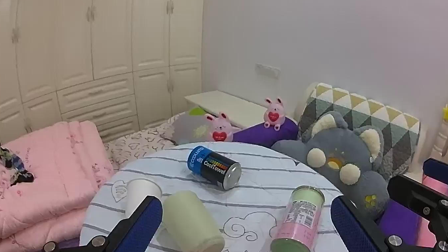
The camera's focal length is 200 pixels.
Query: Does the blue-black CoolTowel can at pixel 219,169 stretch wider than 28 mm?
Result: yes
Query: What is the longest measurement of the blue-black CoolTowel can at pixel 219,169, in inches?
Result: Approximately 4.9 in.
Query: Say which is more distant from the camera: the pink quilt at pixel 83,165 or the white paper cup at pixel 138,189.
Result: the pink quilt
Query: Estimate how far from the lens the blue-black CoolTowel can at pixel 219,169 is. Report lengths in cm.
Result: The blue-black CoolTowel can at pixel 219,169 sits about 41.3 cm away.
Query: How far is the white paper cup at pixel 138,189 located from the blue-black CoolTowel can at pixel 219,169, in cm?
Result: Roughly 16.8 cm.
